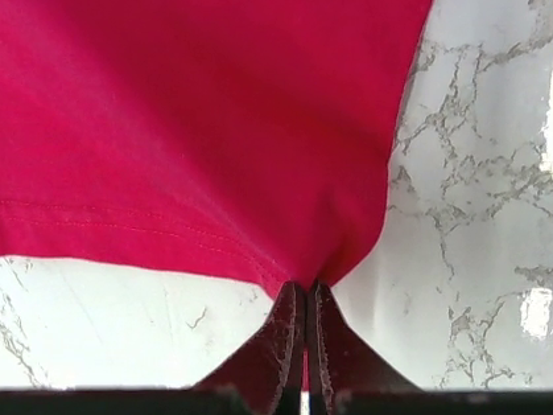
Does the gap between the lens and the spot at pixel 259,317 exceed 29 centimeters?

no

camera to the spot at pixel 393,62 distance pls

14.6 centimeters

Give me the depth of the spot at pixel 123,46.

16.4 centimeters

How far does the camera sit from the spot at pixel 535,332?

15.7 centimeters

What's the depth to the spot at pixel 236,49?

15.5 centimeters

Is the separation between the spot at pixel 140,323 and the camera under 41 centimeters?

yes

